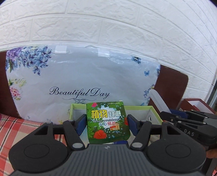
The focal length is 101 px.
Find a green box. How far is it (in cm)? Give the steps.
Pixel: (107, 122)
Edge pixels: (86, 124), (127, 120)
Apparent size = sqrt((127 - 86)^2 + (124 - 120)^2) = 41 px
True size ≈ 5.6 cm
Depth = focal length * true size / apparent size = 101 * 5.6 / 41 = 13.8 cm
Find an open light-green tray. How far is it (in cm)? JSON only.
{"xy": [140, 107], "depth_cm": 33.2}
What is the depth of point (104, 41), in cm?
24.0
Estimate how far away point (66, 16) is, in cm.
18.5
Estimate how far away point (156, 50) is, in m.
0.276
